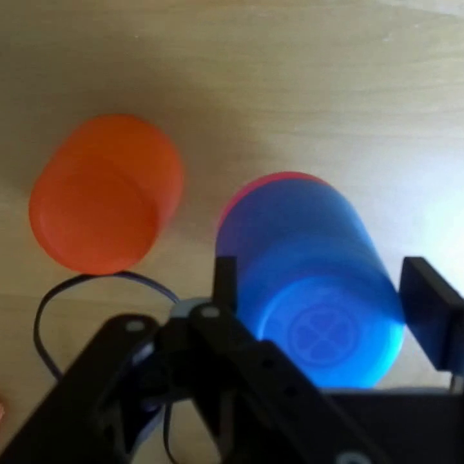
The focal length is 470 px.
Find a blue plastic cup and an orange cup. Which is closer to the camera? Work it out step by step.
Blue plastic cup: at (319, 305), depth ≈ 15.1 cm
Orange cup: at (105, 198), depth ≈ 20.0 cm
Compare the depths: 15.1 < 20.0
Closer: blue plastic cup
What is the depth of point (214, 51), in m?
0.264
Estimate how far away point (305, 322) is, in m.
0.153
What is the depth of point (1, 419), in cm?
32.0
